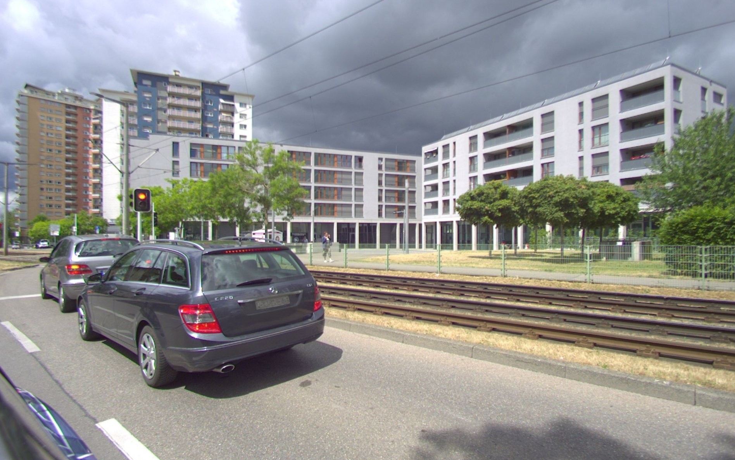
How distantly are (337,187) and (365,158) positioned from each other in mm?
7385

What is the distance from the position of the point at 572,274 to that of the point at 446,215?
1854 inches

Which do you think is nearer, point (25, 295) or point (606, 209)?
point (25, 295)

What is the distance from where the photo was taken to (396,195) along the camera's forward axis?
234ft

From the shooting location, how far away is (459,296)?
1012 cm

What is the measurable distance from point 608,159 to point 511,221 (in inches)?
972

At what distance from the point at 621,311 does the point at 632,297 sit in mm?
1566

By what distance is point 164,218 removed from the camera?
39282mm

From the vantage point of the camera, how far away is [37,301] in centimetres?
919

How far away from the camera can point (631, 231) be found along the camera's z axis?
3315 cm

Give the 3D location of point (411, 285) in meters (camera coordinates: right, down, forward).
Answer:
(1.30, 1.59, 11.41)

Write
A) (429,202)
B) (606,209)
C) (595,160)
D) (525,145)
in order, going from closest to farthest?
1. (606,209)
2. (595,160)
3. (525,145)
4. (429,202)

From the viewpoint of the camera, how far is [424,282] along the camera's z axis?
42.4 ft

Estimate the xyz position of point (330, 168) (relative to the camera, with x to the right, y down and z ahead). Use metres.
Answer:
(-6.42, -10.27, 66.28)

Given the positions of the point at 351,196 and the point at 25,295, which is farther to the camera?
the point at 351,196

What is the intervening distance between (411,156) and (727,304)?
65.8m

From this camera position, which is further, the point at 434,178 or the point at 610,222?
the point at 434,178

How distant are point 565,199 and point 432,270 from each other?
770 cm

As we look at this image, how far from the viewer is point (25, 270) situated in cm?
1824

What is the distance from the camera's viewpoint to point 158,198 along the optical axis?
39550 mm

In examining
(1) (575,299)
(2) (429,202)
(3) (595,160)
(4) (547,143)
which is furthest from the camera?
(2) (429,202)

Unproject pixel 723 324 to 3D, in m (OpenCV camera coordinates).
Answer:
(6.13, 1.57, 6.77)

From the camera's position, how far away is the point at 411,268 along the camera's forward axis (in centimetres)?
1626
